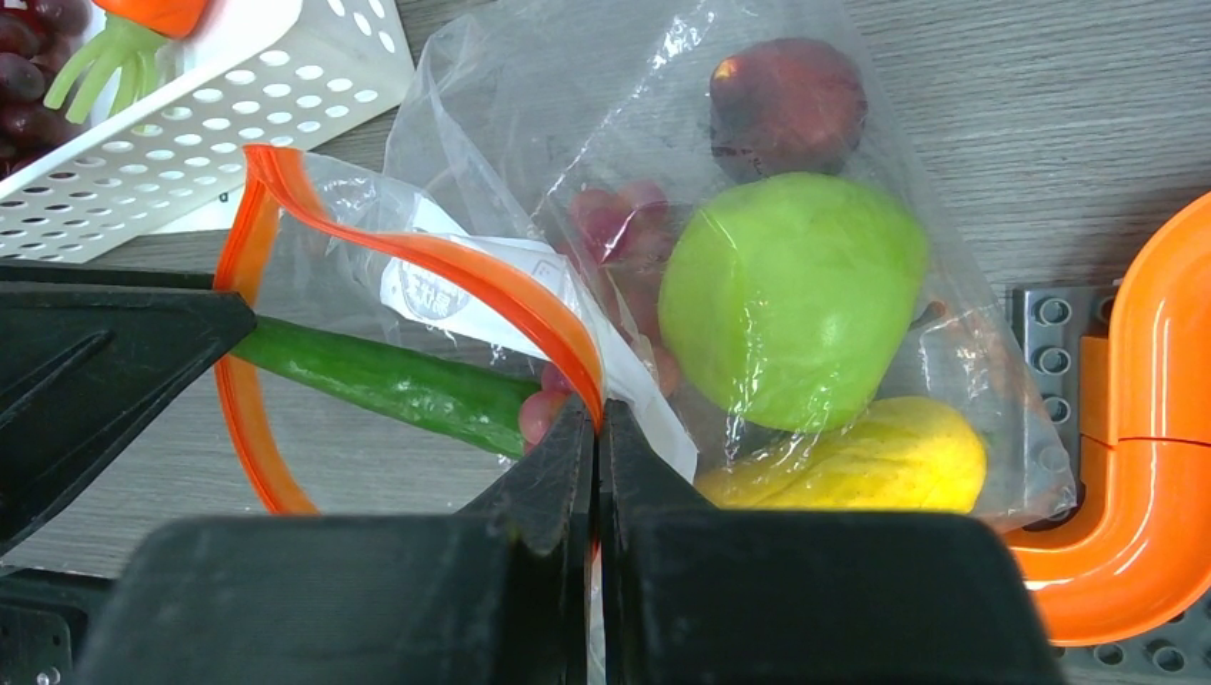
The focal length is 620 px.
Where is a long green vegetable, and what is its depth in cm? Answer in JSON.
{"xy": [292, 348], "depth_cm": 18.7}
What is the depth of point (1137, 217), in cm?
19.9
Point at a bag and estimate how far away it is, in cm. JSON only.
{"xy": [644, 217], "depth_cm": 22.6}
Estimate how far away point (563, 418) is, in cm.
12.4
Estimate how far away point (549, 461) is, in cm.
10.2
